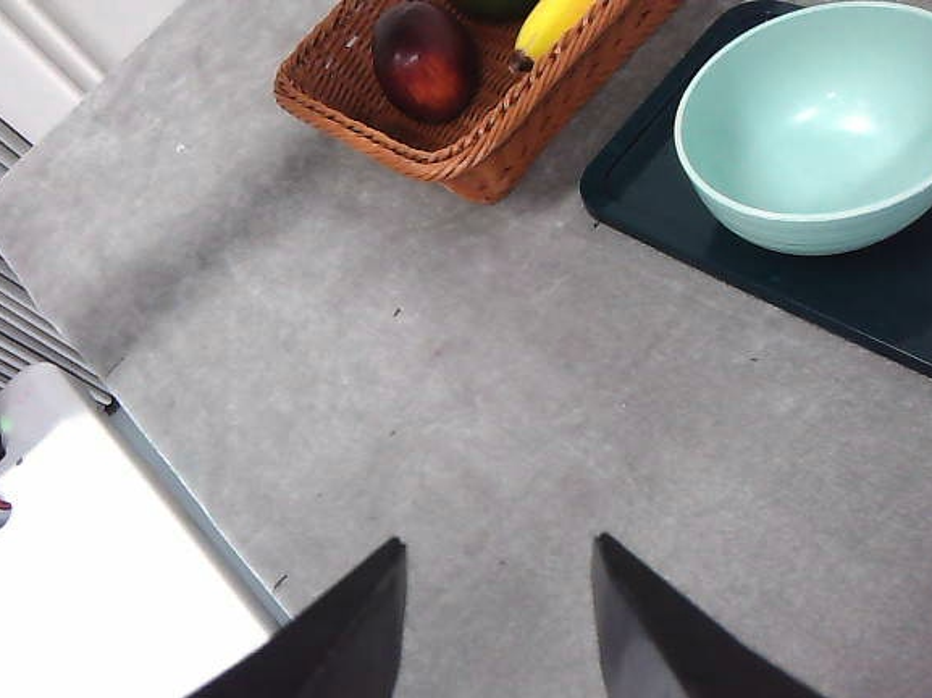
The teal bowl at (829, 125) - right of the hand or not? Yes.
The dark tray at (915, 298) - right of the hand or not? Yes.
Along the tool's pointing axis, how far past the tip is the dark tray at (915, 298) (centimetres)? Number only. 19.6
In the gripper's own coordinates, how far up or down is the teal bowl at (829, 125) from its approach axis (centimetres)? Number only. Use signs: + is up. 6.2
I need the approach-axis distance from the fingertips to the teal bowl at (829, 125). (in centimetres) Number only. 27.1
